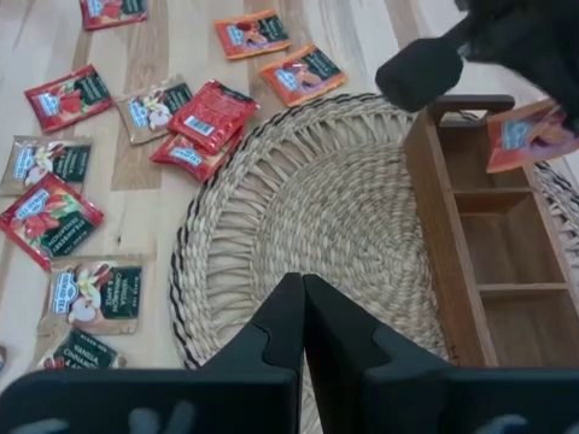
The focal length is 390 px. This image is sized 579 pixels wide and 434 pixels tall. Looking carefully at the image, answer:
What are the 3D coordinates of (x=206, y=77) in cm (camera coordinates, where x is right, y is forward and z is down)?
(-9.0, 41.9, -15.0)

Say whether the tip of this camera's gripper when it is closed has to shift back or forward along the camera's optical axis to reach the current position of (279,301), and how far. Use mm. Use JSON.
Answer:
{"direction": "back", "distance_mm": 24}

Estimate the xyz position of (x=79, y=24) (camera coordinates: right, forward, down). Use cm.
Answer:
(-24.8, 44.5, -22.7)

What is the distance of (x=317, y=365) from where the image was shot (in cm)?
8.7

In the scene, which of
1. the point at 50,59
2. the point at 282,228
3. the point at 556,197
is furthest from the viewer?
the point at 50,59

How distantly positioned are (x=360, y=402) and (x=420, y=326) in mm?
272

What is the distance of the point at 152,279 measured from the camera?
31.6cm

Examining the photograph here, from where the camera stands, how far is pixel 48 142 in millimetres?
366

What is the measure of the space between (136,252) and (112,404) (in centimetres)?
31.2

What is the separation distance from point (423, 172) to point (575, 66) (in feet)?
0.41

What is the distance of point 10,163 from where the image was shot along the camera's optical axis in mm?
354

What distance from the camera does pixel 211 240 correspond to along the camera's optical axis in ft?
1.09

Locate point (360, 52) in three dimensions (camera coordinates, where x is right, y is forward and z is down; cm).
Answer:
(8.0, 45.2, -18.7)

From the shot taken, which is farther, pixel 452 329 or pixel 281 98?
pixel 281 98

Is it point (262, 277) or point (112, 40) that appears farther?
point (112, 40)

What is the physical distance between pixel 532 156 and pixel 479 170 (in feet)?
0.31

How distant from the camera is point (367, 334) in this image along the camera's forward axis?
0.232ft

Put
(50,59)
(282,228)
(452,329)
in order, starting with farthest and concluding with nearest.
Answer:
(50,59)
(282,228)
(452,329)

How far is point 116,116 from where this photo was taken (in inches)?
15.29

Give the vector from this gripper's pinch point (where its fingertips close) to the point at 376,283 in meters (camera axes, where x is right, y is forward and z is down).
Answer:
(0.067, 0.215, 0.035)

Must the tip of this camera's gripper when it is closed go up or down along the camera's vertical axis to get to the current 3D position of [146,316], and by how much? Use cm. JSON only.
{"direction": "down", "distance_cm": 5.9}

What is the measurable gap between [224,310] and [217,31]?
32.6cm

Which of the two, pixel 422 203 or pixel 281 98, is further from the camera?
pixel 281 98

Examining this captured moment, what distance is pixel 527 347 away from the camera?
302 mm

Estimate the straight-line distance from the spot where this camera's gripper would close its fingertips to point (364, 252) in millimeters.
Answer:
236

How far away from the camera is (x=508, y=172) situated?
13.33 inches

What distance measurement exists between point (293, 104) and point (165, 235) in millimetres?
188
